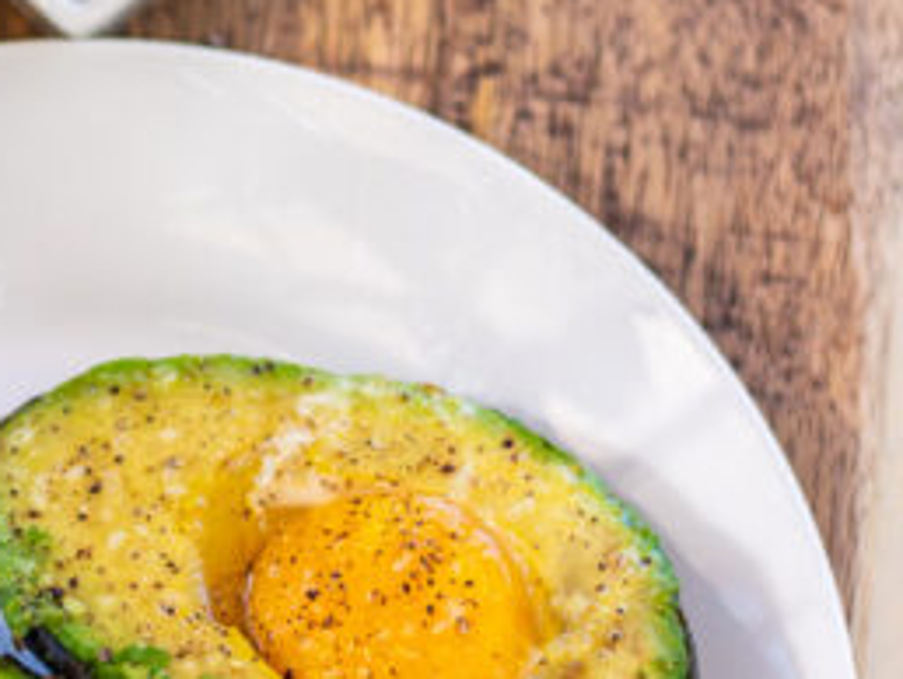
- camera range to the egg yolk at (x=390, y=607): 46.3 centimetres
